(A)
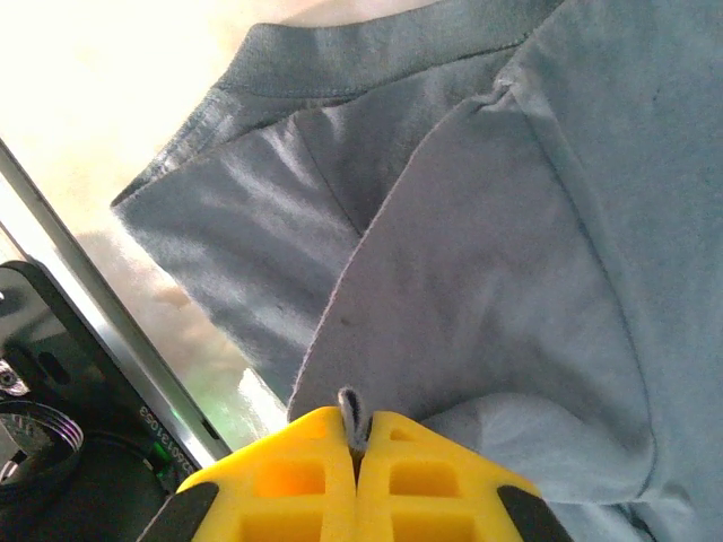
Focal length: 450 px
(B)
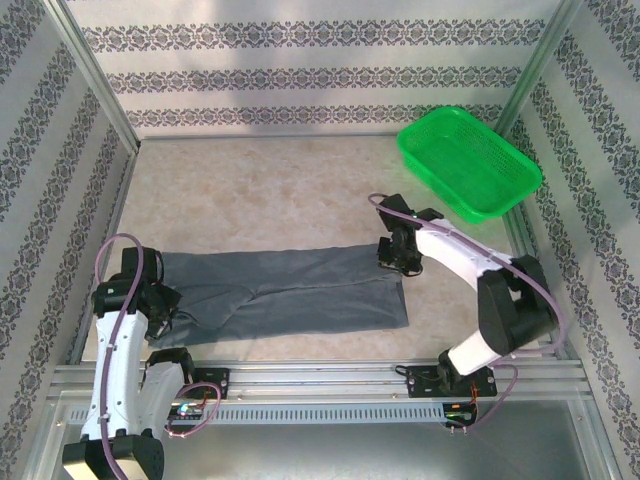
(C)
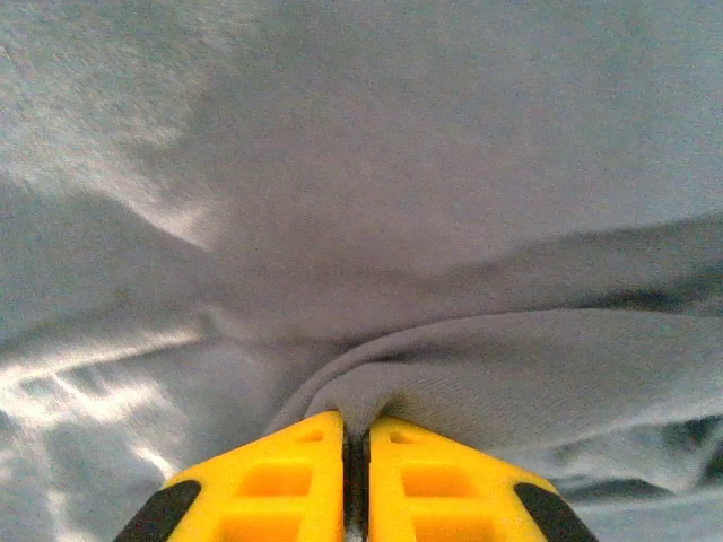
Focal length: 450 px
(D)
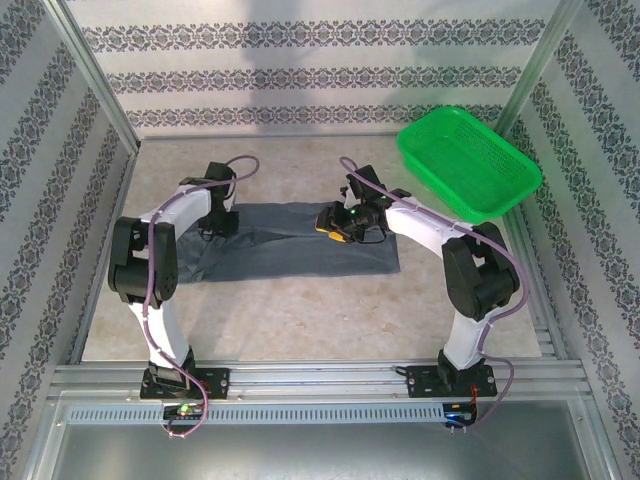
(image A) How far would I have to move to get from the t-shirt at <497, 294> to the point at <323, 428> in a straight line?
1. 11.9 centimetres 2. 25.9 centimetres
1. 11.9 centimetres
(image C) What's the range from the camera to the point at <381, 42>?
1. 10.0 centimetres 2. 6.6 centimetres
1. 10.0 centimetres
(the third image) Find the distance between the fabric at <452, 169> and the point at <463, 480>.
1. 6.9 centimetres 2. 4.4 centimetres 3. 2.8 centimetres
1. 6.9 centimetres
